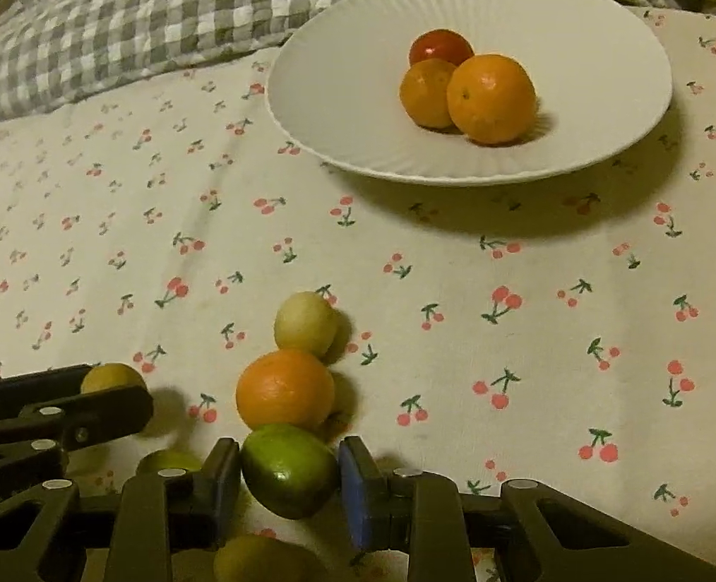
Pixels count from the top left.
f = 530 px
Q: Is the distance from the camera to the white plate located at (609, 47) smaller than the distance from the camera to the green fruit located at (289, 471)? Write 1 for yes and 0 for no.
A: 0
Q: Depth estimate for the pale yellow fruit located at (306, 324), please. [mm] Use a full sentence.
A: The pale yellow fruit located at (306, 324) sits 197 millimetres from the camera.
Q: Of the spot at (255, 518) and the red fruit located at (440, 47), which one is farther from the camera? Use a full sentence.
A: Between the red fruit located at (440, 47) and the spot at (255, 518), the more distant from the lens is the red fruit located at (440, 47).
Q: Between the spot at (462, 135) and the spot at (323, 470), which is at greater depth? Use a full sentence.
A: Of the spot at (462, 135) and the spot at (323, 470), the one farther from the camera is the spot at (462, 135).
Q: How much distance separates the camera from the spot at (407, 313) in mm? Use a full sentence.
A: The spot at (407, 313) has a depth from the camera of 208 millimetres.
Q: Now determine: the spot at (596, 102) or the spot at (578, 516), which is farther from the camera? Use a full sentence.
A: Between the spot at (596, 102) and the spot at (578, 516), the more distant from the lens is the spot at (596, 102).
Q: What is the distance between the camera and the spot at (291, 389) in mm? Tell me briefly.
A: The scene depth at the spot at (291, 389) is 172 millimetres.
